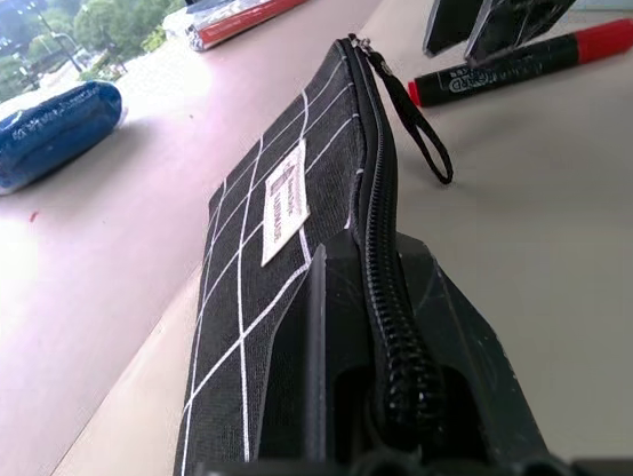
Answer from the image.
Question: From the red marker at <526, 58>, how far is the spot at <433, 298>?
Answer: About 221 mm

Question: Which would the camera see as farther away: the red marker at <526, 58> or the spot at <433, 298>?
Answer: The red marker at <526, 58>

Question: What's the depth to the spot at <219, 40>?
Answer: About 564 mm

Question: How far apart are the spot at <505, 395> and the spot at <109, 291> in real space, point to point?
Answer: About 243 mm

